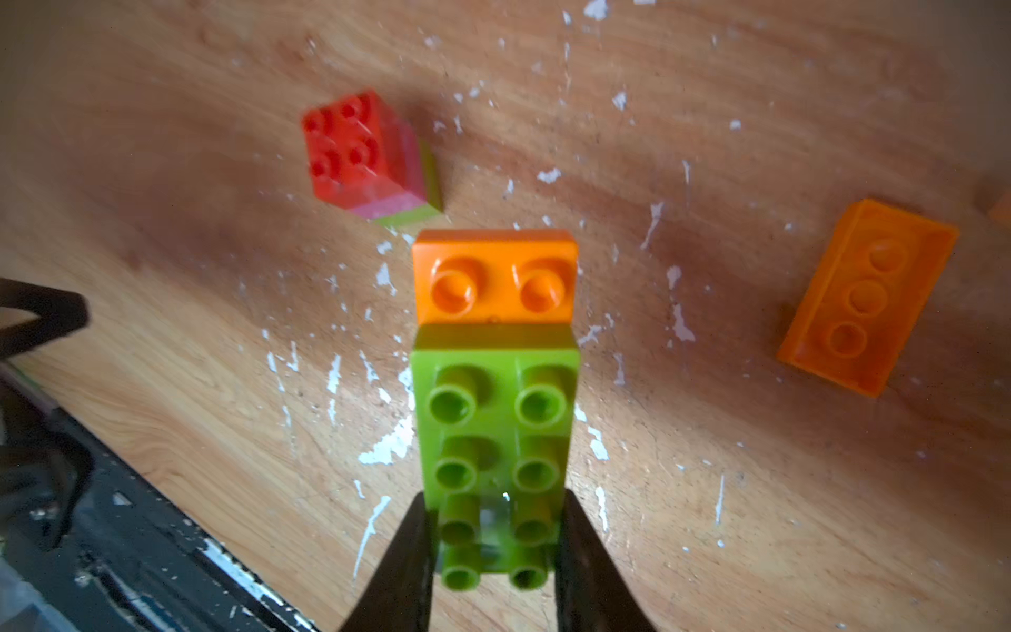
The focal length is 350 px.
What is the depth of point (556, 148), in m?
0.173
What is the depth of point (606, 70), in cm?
16.7
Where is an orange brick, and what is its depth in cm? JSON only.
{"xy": [890, 248], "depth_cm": 13.4}
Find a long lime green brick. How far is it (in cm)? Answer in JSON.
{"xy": [496, 376], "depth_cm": 7.0}
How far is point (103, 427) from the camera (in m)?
0.241
